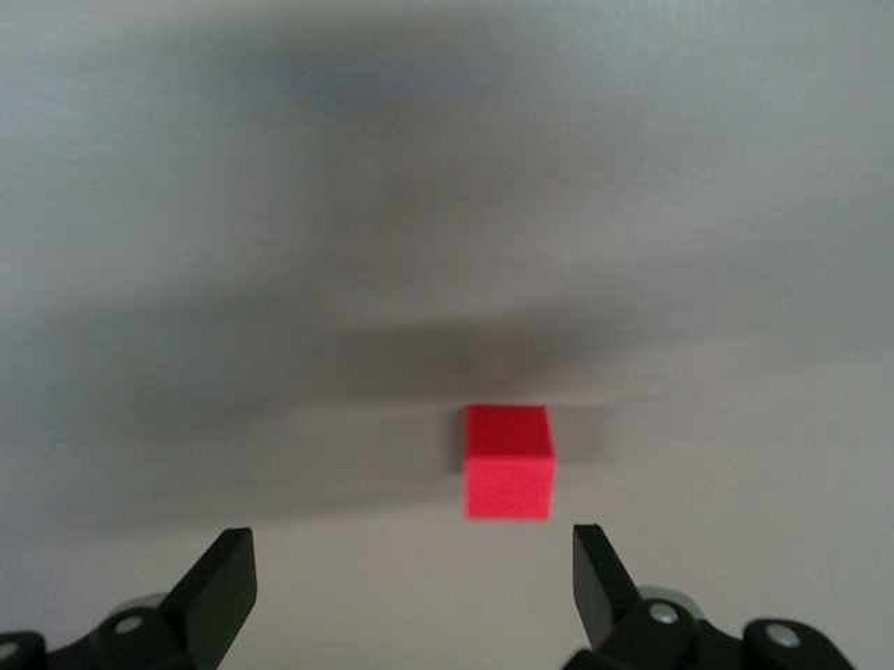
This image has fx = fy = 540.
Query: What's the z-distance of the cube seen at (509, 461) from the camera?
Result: about 0.211 meters
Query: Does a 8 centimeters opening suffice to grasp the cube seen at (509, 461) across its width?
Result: yes
